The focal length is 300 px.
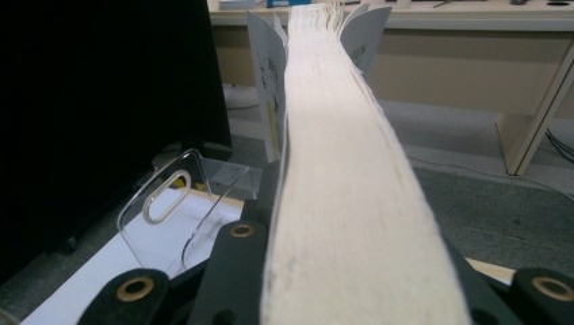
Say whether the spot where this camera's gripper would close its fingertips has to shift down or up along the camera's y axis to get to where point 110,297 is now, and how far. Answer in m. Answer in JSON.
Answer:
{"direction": "down", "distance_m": 0.021}

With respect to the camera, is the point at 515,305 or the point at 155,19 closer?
the point at 515,305

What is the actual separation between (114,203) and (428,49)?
1.606 meters

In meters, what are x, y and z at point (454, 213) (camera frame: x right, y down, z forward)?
(0.742, 0.223, 1.299)

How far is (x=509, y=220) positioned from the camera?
1.248 m

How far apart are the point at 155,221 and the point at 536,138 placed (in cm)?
163.1

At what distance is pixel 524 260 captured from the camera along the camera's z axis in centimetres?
109.0

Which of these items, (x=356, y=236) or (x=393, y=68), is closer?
(x=356, y=236)

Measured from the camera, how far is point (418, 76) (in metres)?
1.364

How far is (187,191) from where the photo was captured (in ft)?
1.275

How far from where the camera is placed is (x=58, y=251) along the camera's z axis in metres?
1.256

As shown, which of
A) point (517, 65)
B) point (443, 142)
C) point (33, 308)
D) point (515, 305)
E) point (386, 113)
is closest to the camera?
point (515, 305)

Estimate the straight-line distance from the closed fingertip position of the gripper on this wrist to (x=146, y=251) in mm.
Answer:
318

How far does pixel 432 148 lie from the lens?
1.708 metres

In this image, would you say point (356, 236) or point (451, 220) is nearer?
point (356, 236)

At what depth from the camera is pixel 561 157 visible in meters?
1.548

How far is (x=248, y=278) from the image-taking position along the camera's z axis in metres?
0.062

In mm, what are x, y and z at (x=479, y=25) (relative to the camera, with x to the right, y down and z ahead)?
(757, -541, 1144)

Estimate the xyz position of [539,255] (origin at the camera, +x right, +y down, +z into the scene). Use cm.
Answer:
(95.3, 34.8, 110.3)

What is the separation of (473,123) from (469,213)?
85.7 centimetres

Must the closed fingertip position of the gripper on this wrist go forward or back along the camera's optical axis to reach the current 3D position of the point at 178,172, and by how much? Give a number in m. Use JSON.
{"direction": "forward", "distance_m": 0.260}

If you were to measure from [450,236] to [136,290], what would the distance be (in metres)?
1.367

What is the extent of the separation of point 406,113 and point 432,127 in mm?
235

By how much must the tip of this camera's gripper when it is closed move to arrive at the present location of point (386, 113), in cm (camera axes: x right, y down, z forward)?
(69.7, -35.9, 196.9)

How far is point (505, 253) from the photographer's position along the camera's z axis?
1.117 metres

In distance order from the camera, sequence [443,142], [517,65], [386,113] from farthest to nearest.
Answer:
1. [386,113]
2. [443,142]
3. [517,65]

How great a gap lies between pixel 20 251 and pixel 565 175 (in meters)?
2.381
